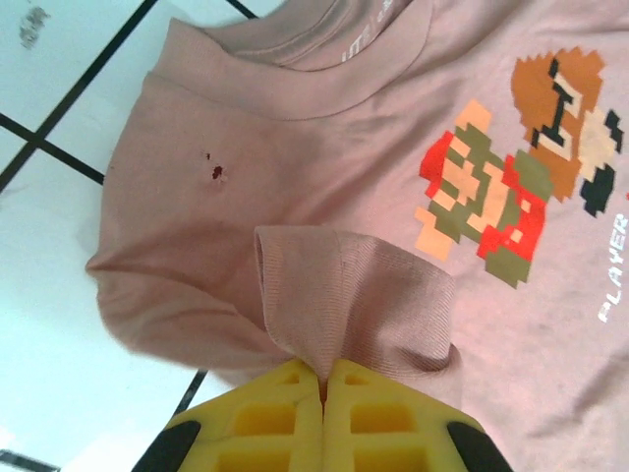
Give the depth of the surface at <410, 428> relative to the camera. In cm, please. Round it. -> 7 centimetres.
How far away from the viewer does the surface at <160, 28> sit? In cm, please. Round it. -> 16 centimetres.
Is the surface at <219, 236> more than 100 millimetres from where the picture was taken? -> Yes.
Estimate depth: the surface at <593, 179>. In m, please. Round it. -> 0.26 metres.
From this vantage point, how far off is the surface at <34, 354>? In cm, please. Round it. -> 14 centimetres.
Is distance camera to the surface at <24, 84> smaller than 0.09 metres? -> No.
